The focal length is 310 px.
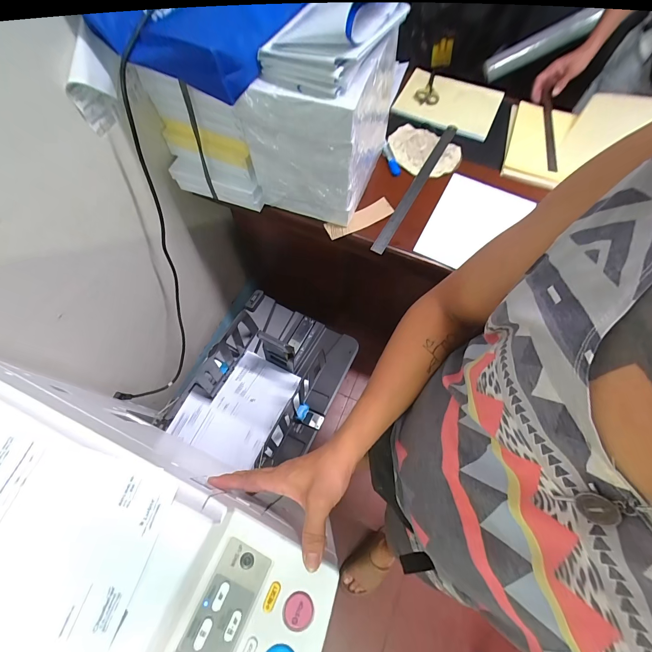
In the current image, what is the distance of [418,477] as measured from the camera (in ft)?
1.04

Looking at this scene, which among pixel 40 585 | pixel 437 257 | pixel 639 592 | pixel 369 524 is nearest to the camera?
pixel 639 592

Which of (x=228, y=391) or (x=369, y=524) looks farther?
(x=369, y=524)

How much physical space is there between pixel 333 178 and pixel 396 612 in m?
1.35

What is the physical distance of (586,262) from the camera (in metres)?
0.19

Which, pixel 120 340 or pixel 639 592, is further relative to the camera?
pixel 120 340

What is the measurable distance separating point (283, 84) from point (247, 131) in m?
0.12

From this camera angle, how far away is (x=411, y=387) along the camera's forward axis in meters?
0.37

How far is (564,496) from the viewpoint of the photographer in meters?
0.19

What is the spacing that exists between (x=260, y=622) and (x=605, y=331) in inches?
14.47

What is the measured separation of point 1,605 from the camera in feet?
0.83

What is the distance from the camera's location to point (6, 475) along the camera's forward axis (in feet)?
0.95

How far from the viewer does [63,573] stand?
26.2 centimetres

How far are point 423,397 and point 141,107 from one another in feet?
2.49

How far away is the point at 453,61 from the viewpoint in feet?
4.36

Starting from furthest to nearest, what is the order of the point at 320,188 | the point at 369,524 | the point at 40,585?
the point at 369,524 → the point at 320,188 → the point at 40,585

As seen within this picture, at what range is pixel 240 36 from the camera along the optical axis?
53.1 centimetres

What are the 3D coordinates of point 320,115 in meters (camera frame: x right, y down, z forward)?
(-0.008, -0.334, 0.495)

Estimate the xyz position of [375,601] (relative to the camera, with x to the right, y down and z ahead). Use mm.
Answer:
(167, 937, 1061)

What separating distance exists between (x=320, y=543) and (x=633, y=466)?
0.26m

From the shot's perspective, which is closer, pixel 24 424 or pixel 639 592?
pixel 639 592

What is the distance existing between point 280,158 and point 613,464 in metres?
0.65

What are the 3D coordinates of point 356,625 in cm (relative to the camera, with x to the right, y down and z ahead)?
(10.2, 99.5, 103.6)
